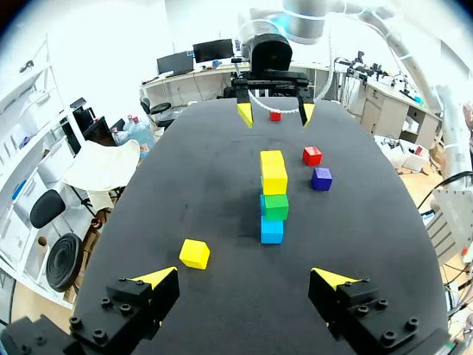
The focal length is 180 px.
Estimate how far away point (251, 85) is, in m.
0.271
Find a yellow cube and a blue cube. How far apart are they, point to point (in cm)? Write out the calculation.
Yellow cube: pixel (195, 251), depth ≈ 23.2 cm
Blue cube: pixel (272, 228), depth ≈ 24.6 cm
Difference in the image plane ≈ 10.8 cm
Depth difference = 24.6 - 23.2 = 1.4 cm
Straight-line distance = sqrt(difference in the image plane^2 + depth difference^2) = sqrt(10.8^2 + 1.4^2) = 10.9 cm
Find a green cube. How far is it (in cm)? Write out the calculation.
Location: (275, 202)
Edges: (276, 195), (277, 220)
Size in the image = sqrt((277 - 276)^2 + (220 - 195)^2) = 25 px
Physical size ≈ 3.5 cm
Depth = focal length * physical size / size in the image = 180 * 3.5 / 25 = 25.2 cm
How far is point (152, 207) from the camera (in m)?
0.329
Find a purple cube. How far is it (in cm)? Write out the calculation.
Location: (322, 179)
Edges: (321, 167), (321, 190)
Size in the image = 190 - 167 = 23 px
Physical size ≈ 4.2 cm
Depth = focal length * physical size / size in the image = 180 * 4.2 / 23 = 32.9 cm
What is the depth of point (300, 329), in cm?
17.9
